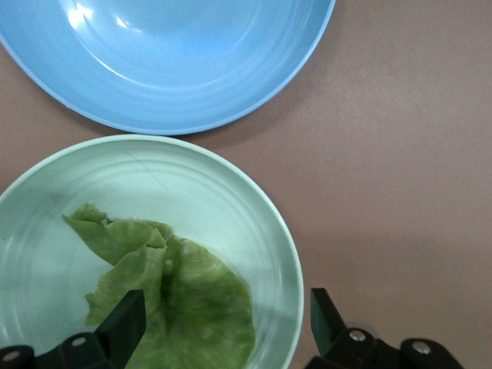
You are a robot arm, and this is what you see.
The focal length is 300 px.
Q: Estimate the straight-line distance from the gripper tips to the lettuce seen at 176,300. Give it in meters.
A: 0.043m.
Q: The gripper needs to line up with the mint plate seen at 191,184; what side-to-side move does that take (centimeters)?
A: Left 2.5cm.
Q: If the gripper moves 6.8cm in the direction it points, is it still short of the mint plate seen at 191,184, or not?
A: No.
